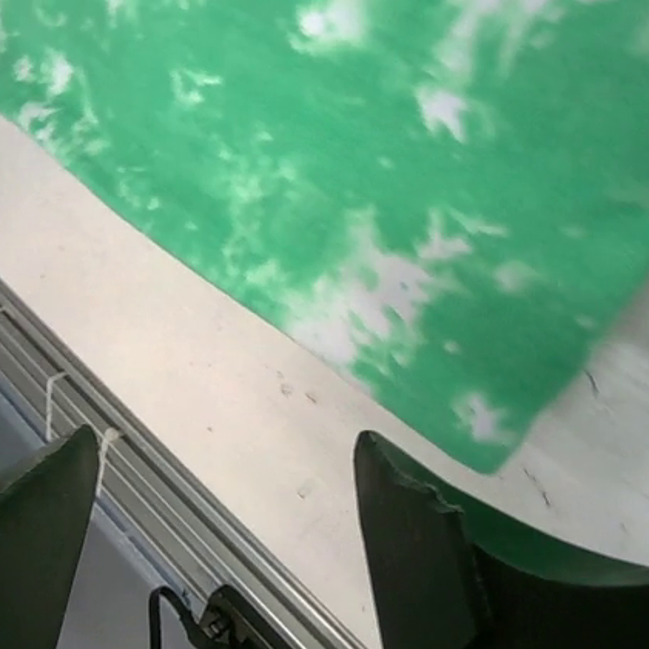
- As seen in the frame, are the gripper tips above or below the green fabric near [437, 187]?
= below
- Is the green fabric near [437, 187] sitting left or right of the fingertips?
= right
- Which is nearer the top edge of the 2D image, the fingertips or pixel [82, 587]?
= the fingertips
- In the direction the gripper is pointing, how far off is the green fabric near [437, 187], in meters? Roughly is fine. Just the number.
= 0.07
